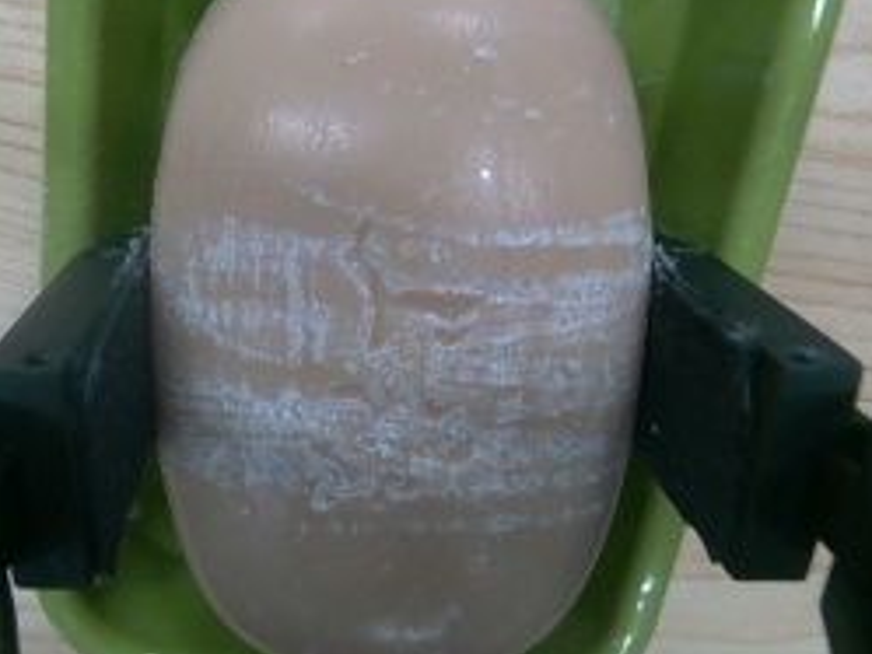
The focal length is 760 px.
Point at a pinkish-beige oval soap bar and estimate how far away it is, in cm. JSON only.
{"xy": [400, 204], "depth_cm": 6.9}
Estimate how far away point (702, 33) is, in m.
0.11
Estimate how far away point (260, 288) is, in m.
0.07
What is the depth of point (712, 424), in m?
0.07
